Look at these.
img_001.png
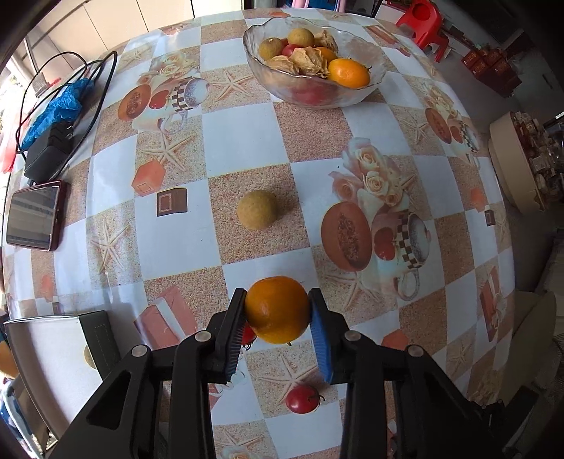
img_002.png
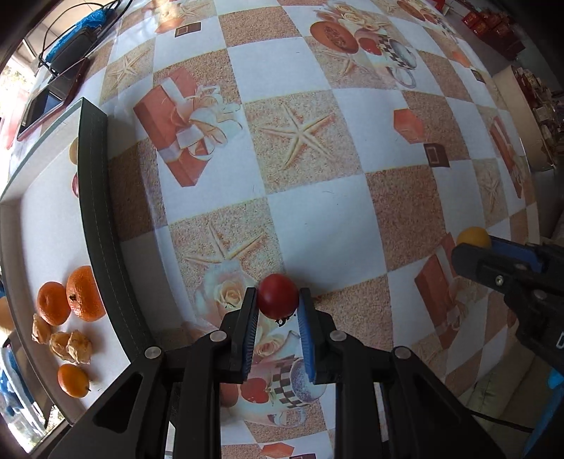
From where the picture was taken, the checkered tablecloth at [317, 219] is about 121 mm away.
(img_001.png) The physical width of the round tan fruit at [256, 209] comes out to 26 mm.
